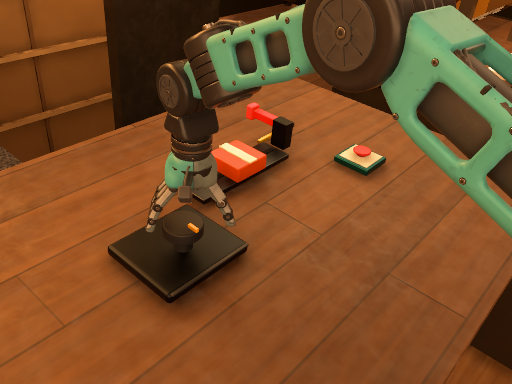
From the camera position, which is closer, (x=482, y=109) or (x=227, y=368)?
(x=482, y=109)

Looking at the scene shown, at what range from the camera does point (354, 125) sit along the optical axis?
1.302 meters

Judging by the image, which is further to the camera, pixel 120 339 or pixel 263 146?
pixel 263 146

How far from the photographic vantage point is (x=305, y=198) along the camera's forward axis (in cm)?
100.3

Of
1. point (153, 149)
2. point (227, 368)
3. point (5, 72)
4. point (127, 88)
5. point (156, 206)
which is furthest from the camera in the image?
point (5, 72)

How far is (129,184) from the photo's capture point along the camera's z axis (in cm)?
99.1

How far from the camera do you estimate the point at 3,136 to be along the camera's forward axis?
200.2 cm

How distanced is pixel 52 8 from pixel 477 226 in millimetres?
1765

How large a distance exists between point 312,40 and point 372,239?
57.0cm

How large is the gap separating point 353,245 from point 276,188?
0.217 m

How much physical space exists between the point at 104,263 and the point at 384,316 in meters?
0.460

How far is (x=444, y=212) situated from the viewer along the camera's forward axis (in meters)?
1.003

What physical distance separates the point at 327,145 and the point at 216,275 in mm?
530

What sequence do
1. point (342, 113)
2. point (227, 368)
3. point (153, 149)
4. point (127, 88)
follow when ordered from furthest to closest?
point (127, 88) > point (342, 113) > point (153, 149) > point (227, 368)

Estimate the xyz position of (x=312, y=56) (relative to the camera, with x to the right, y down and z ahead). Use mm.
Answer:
(49, -117, 419)

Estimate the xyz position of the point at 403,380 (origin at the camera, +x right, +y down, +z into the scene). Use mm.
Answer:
(203, 259, 665)

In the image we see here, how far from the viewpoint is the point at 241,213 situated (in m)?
0.943

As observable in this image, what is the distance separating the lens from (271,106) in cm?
135.6

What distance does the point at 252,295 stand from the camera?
2.527ft

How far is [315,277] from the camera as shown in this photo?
815mm

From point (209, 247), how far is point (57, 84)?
1.590 m

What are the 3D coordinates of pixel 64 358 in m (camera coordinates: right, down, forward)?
(-0.257, 0.223, 0.649)

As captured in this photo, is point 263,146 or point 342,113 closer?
point 263,146
